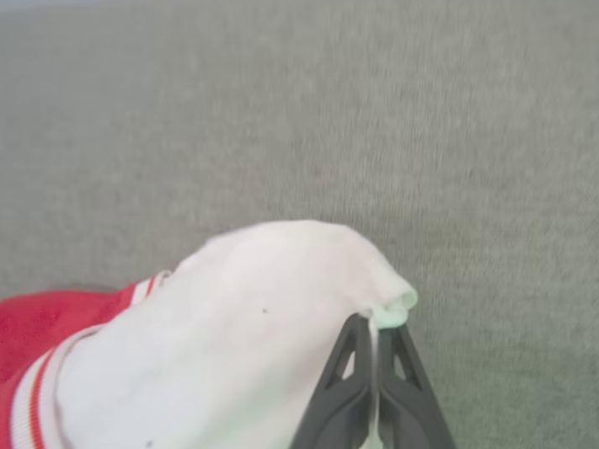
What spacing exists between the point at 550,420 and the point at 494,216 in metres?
0.077

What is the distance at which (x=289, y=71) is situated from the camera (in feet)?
0.716

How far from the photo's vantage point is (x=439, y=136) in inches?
7.06

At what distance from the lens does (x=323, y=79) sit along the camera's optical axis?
0.210 meters

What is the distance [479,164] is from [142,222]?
14.9 centimetres

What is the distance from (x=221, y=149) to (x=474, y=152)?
11.5 cm

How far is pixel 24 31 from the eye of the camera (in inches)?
11.82

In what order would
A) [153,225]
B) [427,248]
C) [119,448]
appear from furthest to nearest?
[153,225], [427,248], [119,448]

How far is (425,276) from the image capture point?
15.6 centimetres

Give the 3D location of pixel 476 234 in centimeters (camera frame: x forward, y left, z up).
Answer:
(15.7, -6.9, -0.4)

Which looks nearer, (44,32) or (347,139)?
(347,139)

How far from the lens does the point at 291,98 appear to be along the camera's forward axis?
210 mm

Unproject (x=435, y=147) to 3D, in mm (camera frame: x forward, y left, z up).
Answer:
(177, -59, 33)

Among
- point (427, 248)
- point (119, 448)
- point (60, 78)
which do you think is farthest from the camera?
point (60, 78)

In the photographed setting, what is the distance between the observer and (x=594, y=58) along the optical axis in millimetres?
178

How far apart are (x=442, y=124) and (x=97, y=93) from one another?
0.183m

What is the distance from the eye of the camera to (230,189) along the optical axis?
19.5cm

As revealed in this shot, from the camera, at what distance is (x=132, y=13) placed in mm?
278

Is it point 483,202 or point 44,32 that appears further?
point 44,32

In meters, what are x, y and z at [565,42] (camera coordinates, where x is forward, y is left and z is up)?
(0.185, -0.125, 0.087)

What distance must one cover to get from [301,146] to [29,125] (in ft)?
0.505

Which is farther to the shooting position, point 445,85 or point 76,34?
point 76,34

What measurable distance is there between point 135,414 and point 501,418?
0.118m
